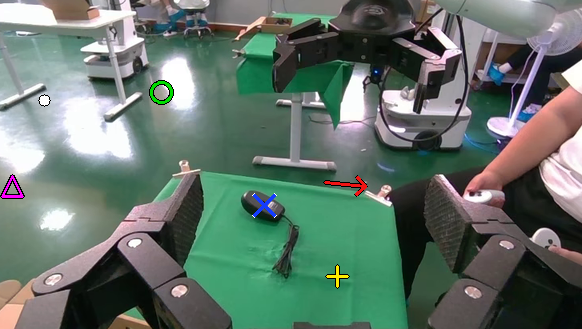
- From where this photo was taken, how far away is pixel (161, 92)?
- Depth: 3.3 m.
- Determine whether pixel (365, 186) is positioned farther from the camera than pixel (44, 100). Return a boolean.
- false
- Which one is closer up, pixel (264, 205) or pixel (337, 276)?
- Closer: pixel (337, 276)
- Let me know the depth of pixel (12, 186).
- Looks like 2.1 m.
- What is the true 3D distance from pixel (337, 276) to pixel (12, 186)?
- approx 2.2 m
